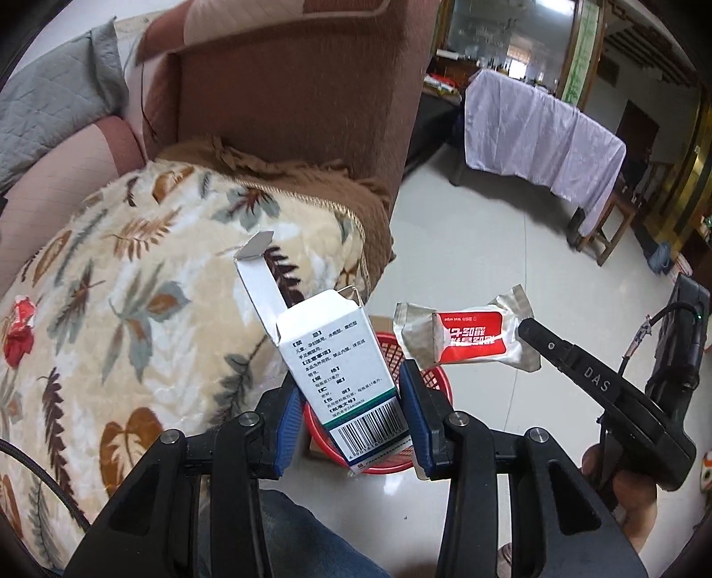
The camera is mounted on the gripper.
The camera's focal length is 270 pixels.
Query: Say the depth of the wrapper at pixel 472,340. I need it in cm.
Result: Somewhere near 19.8 centimetres.
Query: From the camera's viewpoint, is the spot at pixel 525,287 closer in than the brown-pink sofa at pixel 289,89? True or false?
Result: false
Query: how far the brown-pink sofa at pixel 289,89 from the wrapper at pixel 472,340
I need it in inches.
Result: ~22.3 inches
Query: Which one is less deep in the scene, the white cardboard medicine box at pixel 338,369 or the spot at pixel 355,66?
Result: That would be the white cardboard medicine box at pixel 338,369.
